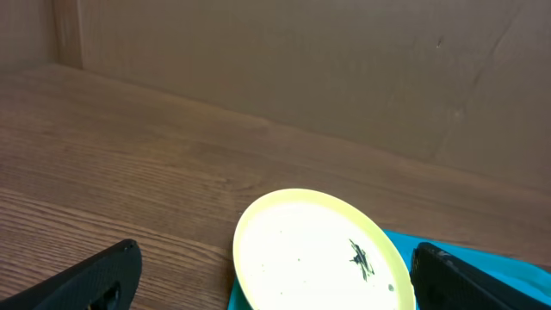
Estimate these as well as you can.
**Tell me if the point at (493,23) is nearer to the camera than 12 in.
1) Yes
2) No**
2

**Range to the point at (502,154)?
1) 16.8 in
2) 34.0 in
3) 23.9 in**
3

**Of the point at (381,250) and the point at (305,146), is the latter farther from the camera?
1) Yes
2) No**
1

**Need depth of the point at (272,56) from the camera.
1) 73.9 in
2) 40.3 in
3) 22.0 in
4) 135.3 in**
3

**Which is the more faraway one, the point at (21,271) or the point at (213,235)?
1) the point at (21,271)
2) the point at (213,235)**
2

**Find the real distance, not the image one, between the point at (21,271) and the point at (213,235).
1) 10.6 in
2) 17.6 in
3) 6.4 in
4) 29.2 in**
3

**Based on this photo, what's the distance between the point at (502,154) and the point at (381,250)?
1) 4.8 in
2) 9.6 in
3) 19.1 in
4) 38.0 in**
3

